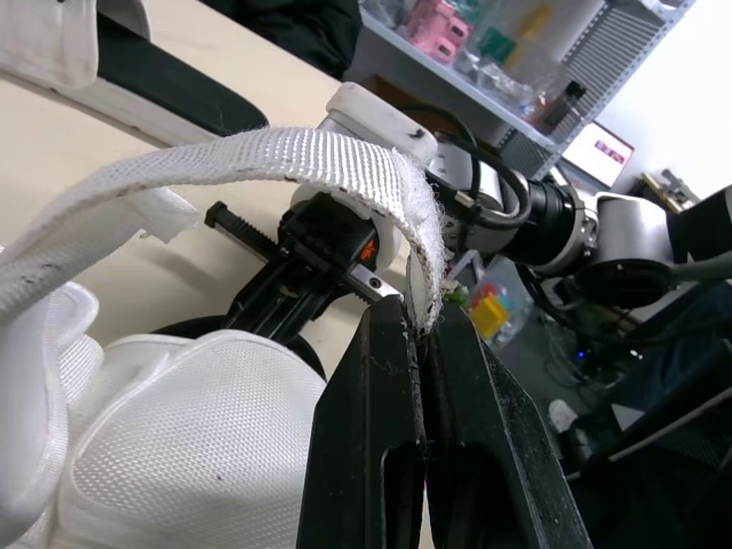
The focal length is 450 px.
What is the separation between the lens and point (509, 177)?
0.302 metres

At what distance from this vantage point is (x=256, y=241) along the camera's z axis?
0.783 feet

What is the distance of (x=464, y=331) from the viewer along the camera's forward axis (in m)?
0.076

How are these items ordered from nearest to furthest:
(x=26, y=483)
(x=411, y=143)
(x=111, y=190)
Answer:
(x=111, y=190) < (x=26, y=483) < (x=411, y=143)

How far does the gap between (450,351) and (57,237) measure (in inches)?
2.44

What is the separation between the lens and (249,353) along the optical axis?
161 mm

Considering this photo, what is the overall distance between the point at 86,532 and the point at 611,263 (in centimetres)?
31.2

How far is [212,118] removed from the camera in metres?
0.329

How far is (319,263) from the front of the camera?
215 mm

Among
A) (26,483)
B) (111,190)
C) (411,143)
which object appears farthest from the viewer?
(411,143)

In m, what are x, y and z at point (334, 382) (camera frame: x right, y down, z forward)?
(-0.005, 0.016, 0.067)

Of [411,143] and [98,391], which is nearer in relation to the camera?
[98,391]

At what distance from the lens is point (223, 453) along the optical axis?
0.393 ft

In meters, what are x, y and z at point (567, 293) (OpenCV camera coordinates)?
(0.156, 0.013, 0.347)

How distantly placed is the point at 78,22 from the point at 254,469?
0.295m

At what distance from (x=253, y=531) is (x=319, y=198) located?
0.501ft

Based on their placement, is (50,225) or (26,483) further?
(26,483)

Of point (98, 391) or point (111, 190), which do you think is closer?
point (111, 190)

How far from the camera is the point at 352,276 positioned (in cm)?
21.7

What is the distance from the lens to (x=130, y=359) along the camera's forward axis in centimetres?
14.4

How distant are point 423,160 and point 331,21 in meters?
0.884

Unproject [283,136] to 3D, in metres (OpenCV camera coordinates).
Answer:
(-0.013, -0.021, 0.069)

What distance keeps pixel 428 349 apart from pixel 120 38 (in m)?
0.375
